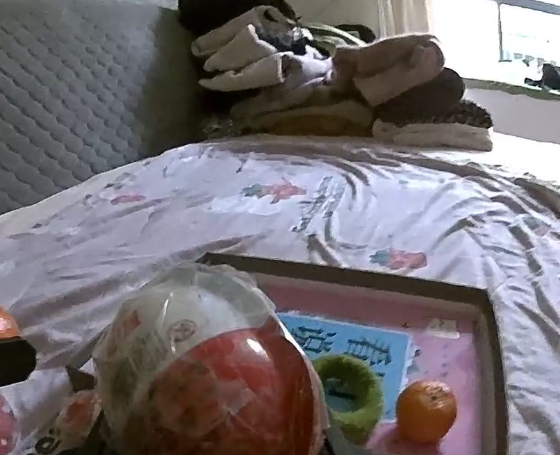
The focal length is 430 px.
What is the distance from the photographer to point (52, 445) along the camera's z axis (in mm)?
231

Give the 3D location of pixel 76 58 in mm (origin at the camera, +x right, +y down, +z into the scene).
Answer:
(-518, -476, 988)

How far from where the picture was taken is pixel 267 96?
54.92 inches

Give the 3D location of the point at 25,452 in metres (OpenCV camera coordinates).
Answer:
(-0.170, 0.148, 0.220)

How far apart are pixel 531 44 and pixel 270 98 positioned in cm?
274.2

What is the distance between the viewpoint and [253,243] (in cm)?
55.4

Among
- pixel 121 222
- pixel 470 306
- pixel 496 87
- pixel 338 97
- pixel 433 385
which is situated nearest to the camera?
pixel 433 385

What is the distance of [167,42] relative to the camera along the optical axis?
4.520 ft

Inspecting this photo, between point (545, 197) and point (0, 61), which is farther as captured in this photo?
point (0, 61)

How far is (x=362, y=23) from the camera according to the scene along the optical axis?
2.579 m

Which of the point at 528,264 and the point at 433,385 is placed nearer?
the point at 433,385

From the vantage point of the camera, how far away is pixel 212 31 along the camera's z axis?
56.80 inches

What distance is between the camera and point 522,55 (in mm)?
2848

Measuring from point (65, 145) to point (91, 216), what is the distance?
40.3 cm

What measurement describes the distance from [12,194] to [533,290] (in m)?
0.958

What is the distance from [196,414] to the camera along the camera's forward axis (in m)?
0.076

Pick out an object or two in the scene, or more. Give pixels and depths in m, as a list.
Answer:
- plastic-wrapped red-and-white egg-shaped toy [210, 406]: 0.076 m

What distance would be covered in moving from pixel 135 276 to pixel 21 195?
0.559 m
